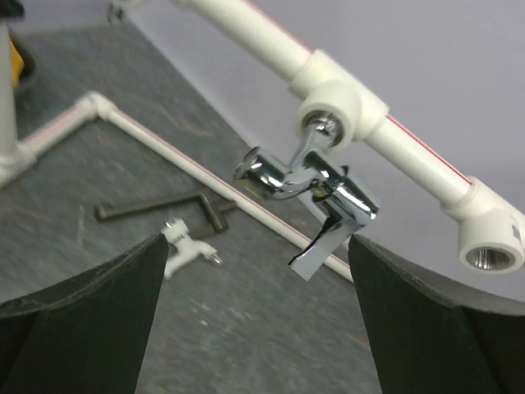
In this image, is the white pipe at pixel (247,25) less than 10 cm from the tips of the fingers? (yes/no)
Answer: No.
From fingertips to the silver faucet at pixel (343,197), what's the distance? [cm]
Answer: 5.9 cm.
